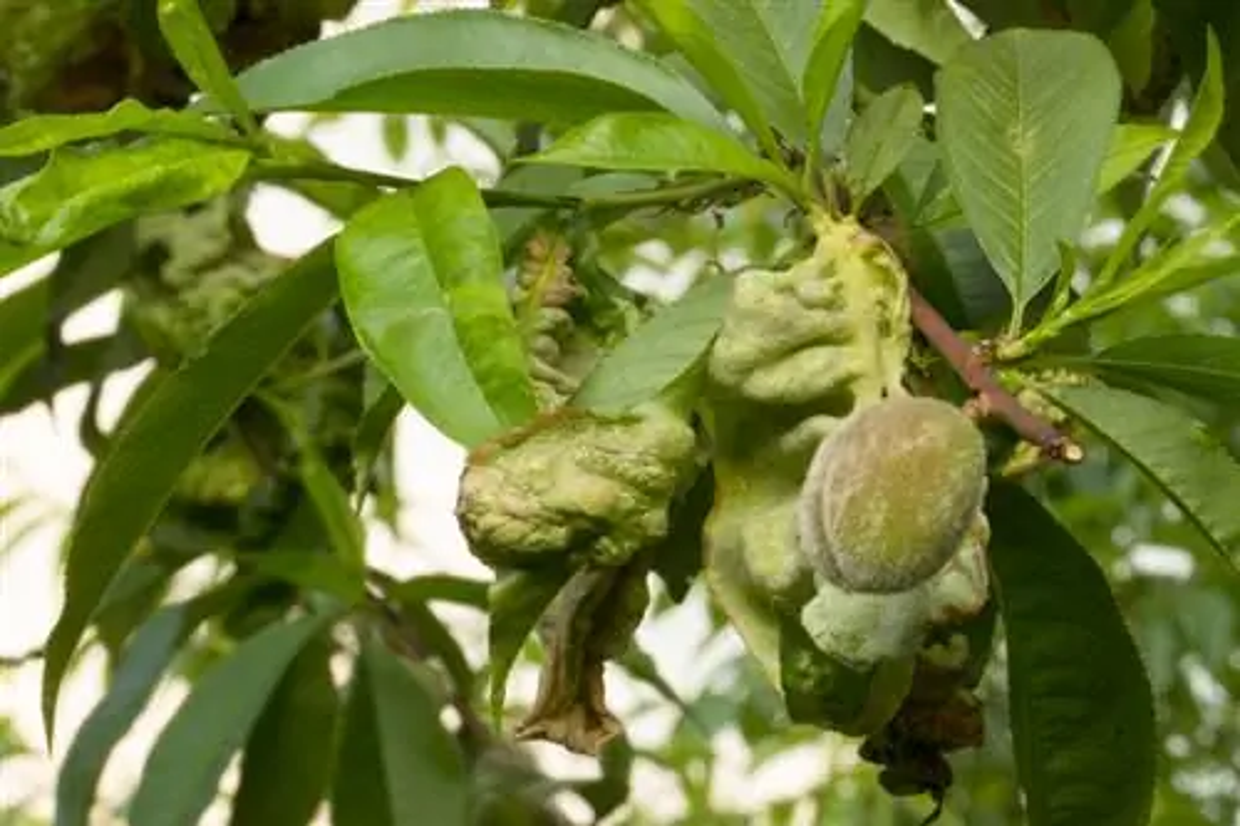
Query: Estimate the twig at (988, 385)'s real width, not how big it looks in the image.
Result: Somewhere near 0.6 cm.
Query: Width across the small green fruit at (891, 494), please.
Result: Maybe 2.8 cm.
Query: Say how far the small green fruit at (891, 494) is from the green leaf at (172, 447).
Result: My estimate is 16.8 cm.
